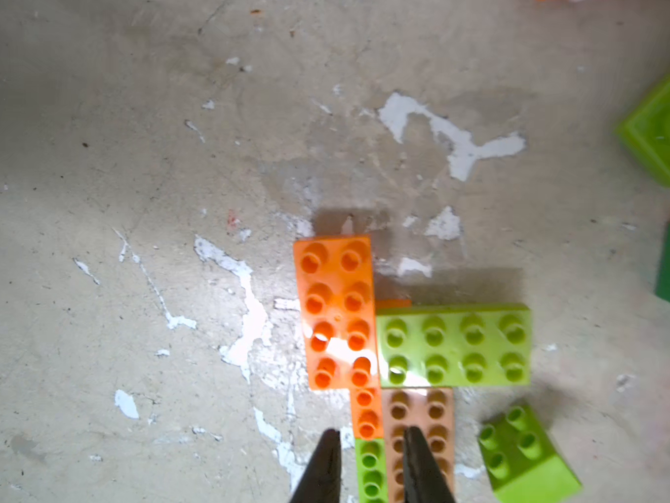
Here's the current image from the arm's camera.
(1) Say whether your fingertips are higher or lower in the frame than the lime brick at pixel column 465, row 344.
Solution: lower
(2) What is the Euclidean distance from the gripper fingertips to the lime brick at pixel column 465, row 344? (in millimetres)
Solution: 62
